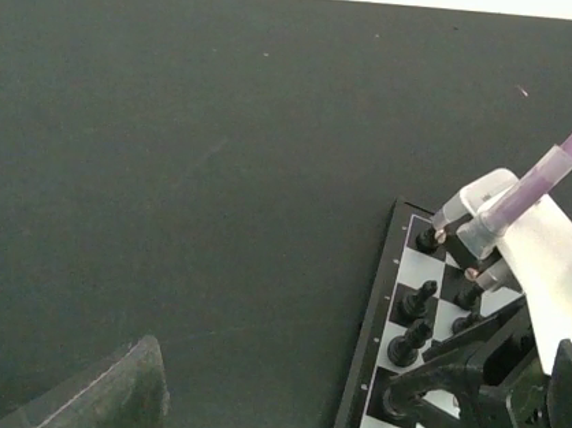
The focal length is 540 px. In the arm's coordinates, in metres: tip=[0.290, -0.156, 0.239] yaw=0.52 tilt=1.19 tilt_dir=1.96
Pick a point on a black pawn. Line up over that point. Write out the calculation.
Black pawn: at (404, 346)
Spot straight below the gripper: below the picture
Offset right in the picture ≈ 0.092 m
Offset up in the picture ≈ 0.108 m
Picture right, in the arm's axes = (cos(yaw), sin(yaw)) = (cos(0.52), sin(0.52)) = (0.868, 0.497)
Picture up, in the arm's axes = (-sin(yaw), cos(yaw)) = (-0.497, 0.868)
Move = offset right × picture right + offset up × picture up = 0.092 × (0.868, 0.497) + 0.108 × (-0.497, 0.868) = (0.026, 0.139) m
Target = tip + move = (0.290, -0.156) + (0.026, 0.139) = (0.316, -0.017) m
Length of the move = √(0.026² + 0.139²) = 0.141 m
Lined up before the move (within 0.02 m)? 0.141 ≥ 0.02, so no
